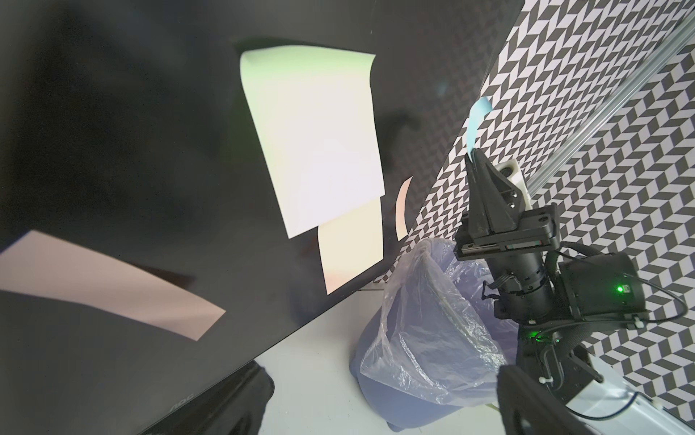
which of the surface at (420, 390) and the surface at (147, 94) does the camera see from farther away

surface at (420, 390)

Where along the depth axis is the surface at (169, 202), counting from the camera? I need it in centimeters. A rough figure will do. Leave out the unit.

9

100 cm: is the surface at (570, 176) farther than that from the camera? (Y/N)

N.

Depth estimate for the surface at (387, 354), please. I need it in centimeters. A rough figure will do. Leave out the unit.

34

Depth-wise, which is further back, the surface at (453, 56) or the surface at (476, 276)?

surface at (476, 276)

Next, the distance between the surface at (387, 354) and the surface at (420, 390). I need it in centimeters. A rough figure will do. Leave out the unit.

6

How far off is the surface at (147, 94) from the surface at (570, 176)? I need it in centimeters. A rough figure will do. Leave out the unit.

88

